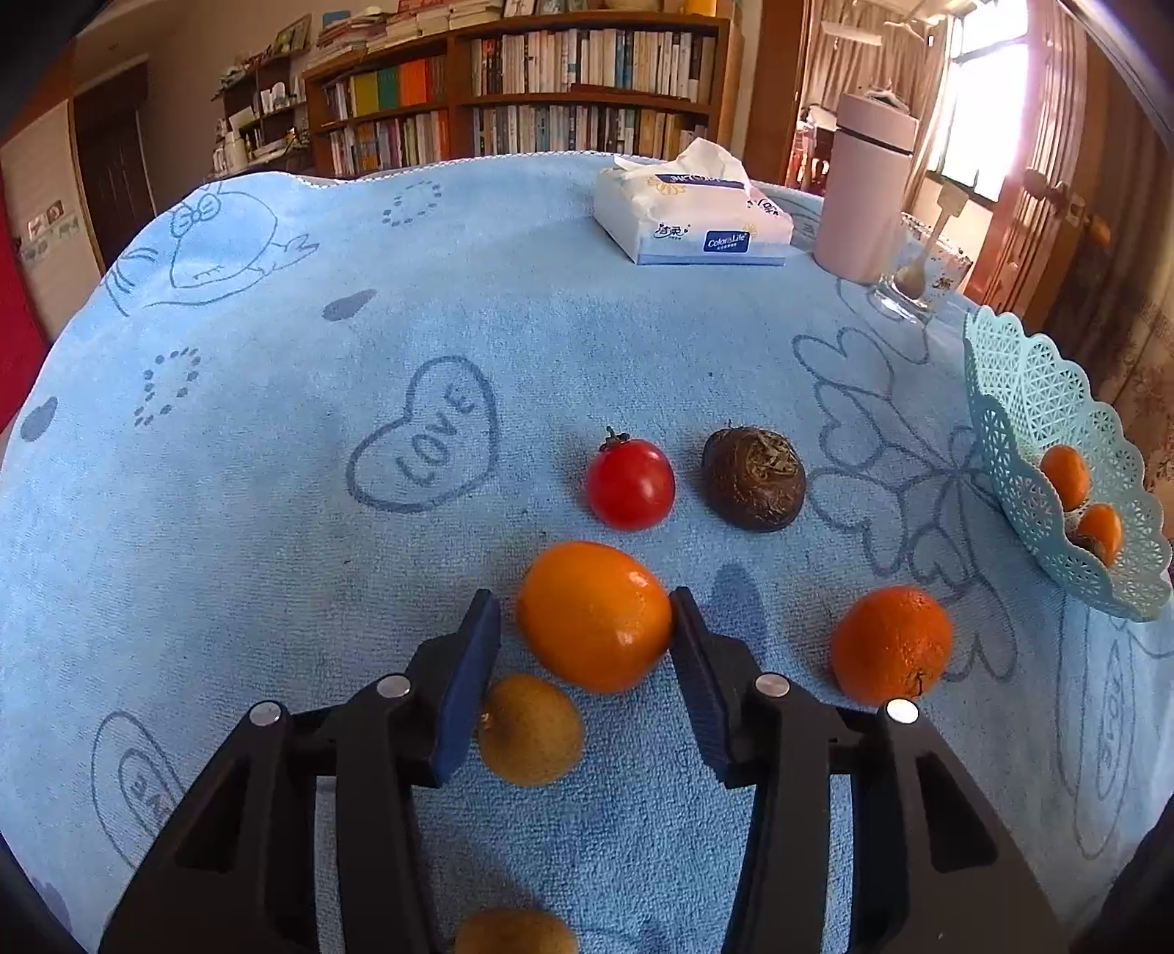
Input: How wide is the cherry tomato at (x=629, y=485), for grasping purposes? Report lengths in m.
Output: 0.029
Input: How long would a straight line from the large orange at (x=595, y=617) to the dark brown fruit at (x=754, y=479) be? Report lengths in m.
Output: 0.074
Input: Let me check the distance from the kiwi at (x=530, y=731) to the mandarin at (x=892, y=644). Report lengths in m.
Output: 0.095
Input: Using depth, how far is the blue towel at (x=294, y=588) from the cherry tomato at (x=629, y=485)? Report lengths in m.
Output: 0.115
